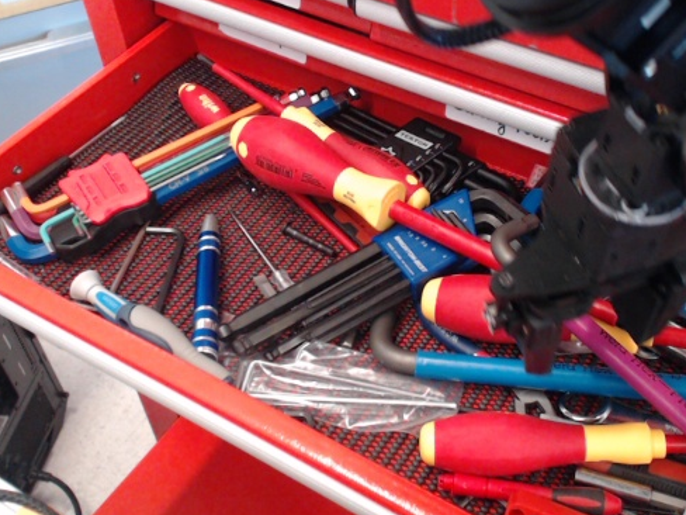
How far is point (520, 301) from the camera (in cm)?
32.0
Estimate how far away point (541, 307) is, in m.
0.33
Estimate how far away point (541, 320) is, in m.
0.33
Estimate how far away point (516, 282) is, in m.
0.32
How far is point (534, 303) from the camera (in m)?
0.33
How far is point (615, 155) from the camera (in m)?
0.28
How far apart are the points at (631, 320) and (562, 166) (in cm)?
10.2
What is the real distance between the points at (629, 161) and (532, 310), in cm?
8.0
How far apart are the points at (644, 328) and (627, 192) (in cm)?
11.0
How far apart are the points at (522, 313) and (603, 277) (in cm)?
3.5
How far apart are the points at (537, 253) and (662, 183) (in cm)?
7.0
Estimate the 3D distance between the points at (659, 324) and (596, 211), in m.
0.10
